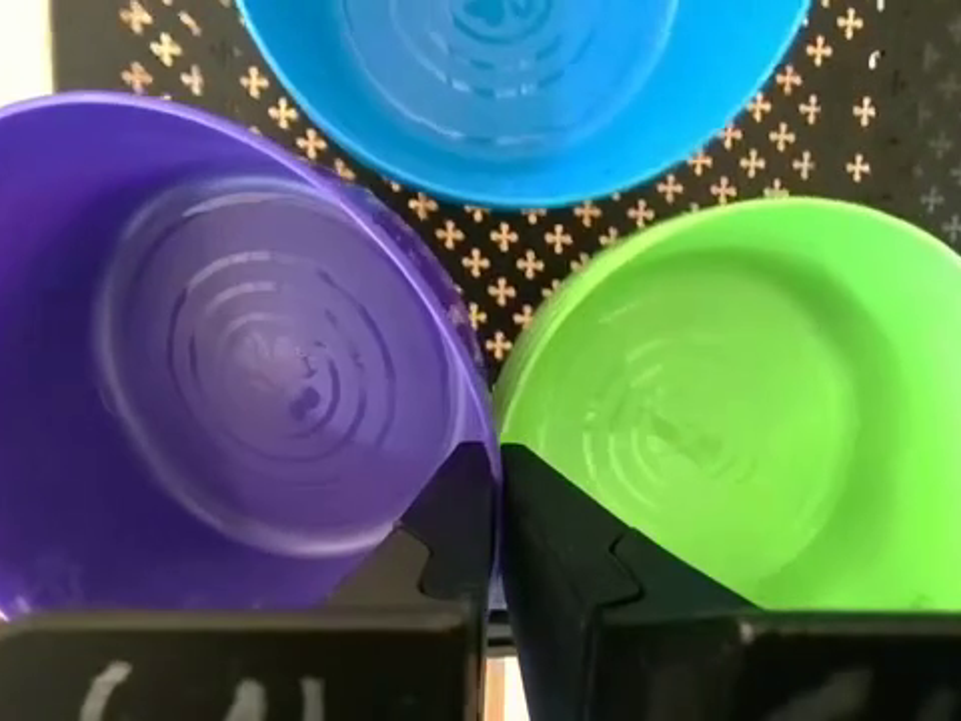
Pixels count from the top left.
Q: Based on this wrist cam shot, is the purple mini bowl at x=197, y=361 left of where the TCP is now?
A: Yes.
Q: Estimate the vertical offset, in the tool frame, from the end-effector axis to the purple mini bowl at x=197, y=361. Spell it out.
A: Up nine millimetres.
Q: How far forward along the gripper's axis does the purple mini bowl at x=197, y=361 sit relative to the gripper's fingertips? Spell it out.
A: Thirty-four millimetres.
